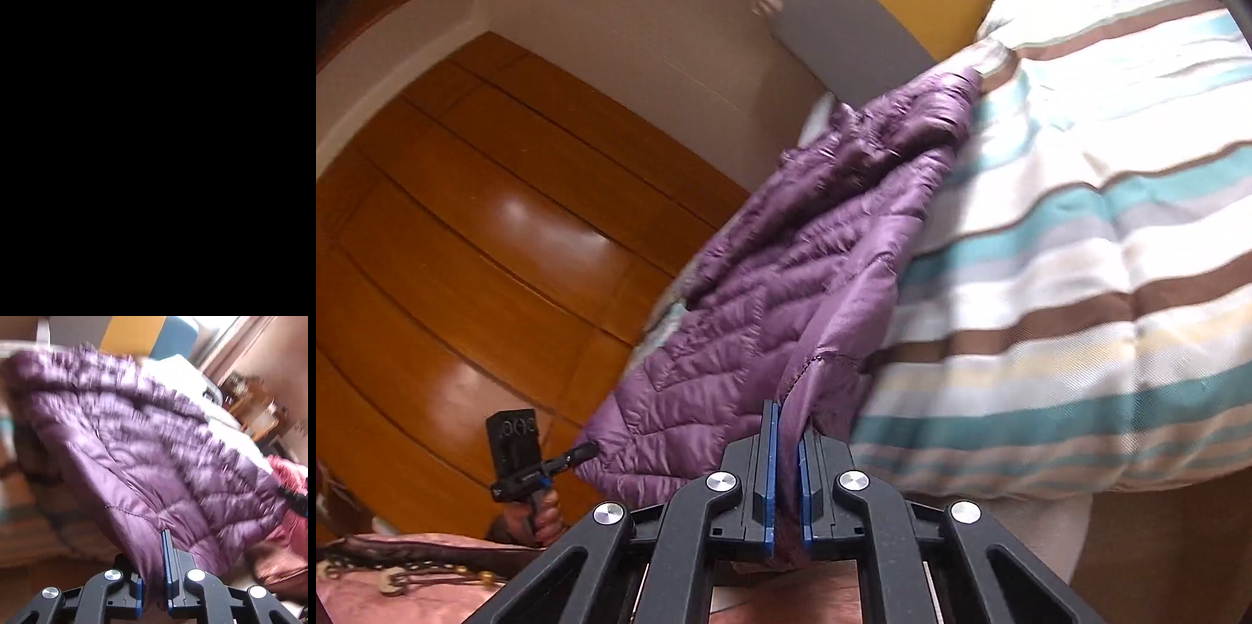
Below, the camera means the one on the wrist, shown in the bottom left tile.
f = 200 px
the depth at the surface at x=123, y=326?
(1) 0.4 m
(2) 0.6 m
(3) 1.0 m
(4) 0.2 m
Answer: 3
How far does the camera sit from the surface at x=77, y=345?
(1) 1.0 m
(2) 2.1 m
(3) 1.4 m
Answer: 1
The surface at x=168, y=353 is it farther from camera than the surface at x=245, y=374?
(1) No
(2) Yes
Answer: 1
